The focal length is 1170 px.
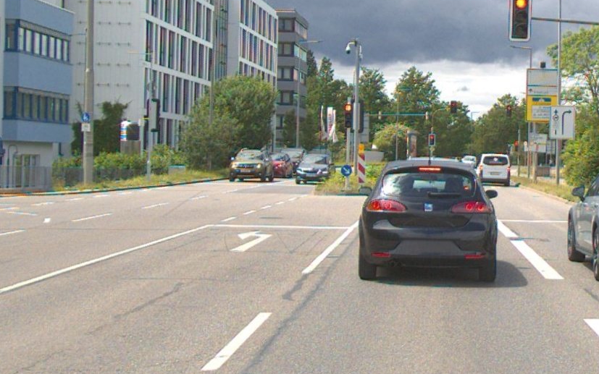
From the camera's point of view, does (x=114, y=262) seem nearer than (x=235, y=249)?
Yes

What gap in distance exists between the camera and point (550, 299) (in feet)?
41.7

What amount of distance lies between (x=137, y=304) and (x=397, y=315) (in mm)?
2689

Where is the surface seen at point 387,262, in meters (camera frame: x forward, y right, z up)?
(13.91, 1.04, -0.87)

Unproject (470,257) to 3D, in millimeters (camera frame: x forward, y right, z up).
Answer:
(13545, 1984, -781)

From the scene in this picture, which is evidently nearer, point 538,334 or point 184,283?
point 538,334

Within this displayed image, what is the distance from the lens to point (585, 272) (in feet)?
51.3

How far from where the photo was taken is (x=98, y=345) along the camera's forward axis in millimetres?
9660

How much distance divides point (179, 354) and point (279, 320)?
197 centimetres

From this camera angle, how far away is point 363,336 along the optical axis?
10.1 metres

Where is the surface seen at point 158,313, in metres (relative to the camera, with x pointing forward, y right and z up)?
(11.59, -1.34, -1.16)

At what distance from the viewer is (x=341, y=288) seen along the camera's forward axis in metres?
13.6

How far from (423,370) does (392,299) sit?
413cm

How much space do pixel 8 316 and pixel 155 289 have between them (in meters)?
2.44

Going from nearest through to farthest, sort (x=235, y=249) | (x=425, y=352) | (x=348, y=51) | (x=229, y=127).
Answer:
(x=425, y=352) → (x=235, y=249) → (x=348, y=51) → (x=229, y=127)

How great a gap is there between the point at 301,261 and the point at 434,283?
3282mm

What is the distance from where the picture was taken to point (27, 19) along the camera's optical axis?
69903mm

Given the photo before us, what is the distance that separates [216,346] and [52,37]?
220ft

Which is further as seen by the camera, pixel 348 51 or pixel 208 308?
pixel 348 51

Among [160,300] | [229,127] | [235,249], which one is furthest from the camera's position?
[229,127]

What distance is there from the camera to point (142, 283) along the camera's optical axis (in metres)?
14.0

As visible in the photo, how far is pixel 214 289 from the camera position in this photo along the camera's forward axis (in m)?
13.7

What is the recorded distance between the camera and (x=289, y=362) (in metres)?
8.79
